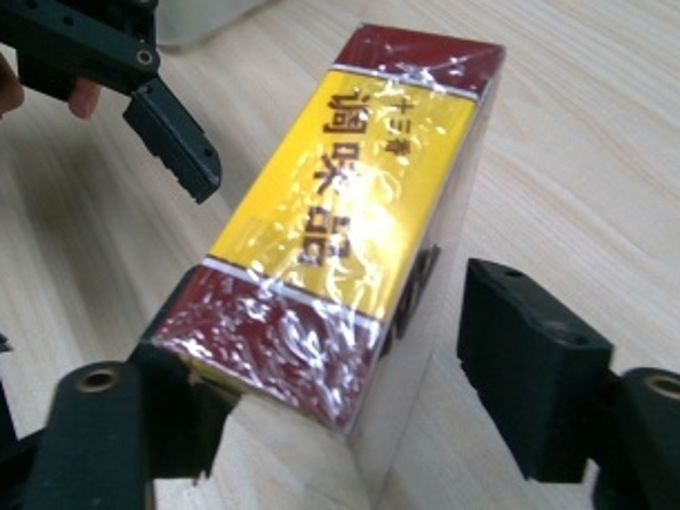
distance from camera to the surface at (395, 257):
8.4 centimetres
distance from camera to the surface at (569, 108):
22.8 centimetres
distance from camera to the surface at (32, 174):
23.8 centimetres
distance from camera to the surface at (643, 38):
24.8 centimetres
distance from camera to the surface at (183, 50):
27.8 centimetres
